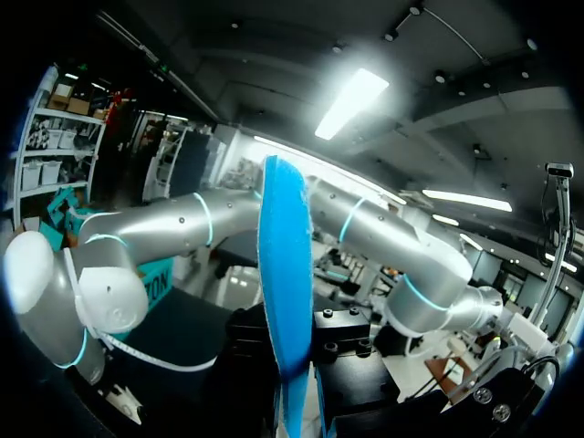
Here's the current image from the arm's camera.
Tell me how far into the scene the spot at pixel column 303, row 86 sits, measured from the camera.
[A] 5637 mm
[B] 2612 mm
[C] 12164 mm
[B]

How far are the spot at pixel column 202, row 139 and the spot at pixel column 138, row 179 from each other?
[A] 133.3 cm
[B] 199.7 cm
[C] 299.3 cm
[C]

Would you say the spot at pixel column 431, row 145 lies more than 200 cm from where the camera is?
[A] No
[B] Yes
[B]

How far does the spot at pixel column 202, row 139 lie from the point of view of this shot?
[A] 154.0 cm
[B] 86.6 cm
[A]

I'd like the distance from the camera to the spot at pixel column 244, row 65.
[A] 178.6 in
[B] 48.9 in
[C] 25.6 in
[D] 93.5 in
[D]

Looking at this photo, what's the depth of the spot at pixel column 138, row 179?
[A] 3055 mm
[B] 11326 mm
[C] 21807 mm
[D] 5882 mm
[A]

